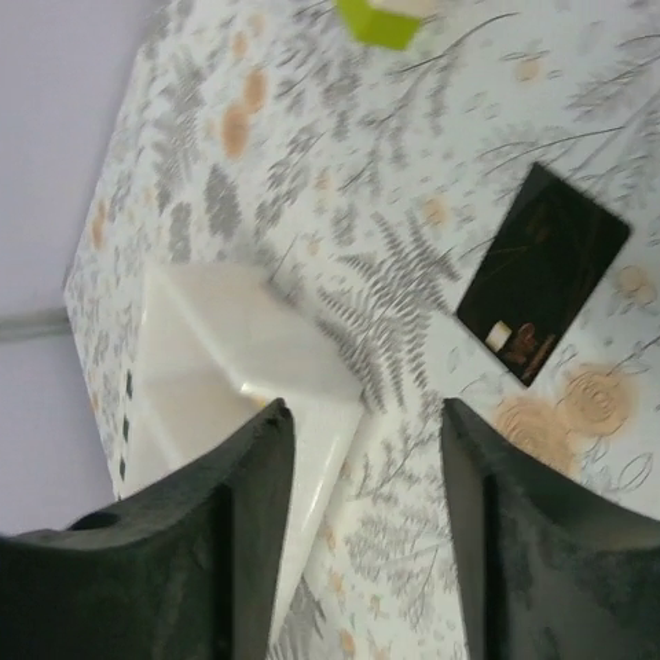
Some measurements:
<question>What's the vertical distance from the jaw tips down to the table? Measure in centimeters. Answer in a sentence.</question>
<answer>The drop is 12.7 centimeters.</answer>
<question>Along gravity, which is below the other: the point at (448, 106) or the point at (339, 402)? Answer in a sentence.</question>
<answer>It's the point at (448, 106).</answer>
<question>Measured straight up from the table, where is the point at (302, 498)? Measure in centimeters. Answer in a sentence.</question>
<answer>It's 3.8 centimeters up.</answer>
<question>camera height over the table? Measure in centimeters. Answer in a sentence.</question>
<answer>It's 21.7 centimeters up.</answer>
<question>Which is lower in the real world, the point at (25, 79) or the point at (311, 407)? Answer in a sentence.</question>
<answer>It's the point at (311, 407).</answer>
